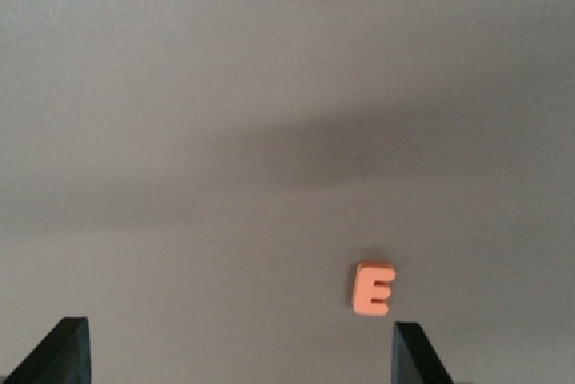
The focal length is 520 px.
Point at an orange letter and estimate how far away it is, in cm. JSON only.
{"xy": [374, 275], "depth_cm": 29.5}
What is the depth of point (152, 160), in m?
0.281
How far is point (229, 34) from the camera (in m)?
0.258
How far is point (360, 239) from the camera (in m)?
0.296
